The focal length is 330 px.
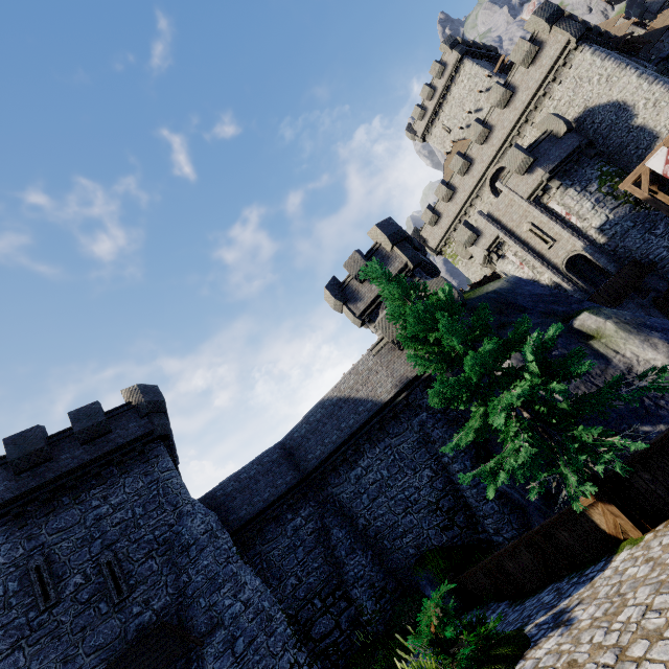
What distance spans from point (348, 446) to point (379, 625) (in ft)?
26.7

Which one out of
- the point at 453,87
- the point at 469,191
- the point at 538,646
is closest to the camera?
the point at 538,646

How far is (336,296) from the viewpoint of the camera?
22.8m

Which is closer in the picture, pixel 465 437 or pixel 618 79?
pixel 465 437

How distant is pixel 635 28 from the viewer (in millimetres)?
47844

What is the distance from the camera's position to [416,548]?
16734 mm

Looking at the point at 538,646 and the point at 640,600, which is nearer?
the point at 640,600

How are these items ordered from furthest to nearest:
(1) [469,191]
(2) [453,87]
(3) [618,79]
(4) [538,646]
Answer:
(2) [453,87]
(1) [469,191]
(3) [618,79]
(4) [538,646]

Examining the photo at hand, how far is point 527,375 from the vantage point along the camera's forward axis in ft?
28.7

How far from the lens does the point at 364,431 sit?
1769cm

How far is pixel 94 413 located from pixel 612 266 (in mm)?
33758

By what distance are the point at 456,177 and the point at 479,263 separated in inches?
362

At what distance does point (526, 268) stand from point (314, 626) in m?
29.1

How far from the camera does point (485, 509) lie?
13750 millimetres

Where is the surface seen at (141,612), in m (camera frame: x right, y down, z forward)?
(-8.06, 11.60, 13.98)

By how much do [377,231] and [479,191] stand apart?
60.5 feet

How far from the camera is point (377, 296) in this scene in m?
21.7

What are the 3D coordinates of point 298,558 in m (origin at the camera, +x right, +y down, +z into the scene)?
(-1.95, 12.14, 18.11)

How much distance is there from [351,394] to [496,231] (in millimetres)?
20837

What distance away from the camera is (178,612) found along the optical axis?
1429 centimetres

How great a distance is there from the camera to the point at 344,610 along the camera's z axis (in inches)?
676

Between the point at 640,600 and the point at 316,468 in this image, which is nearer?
the point at 640,600

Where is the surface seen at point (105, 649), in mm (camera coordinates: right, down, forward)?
(-8971, 12322, 13078)
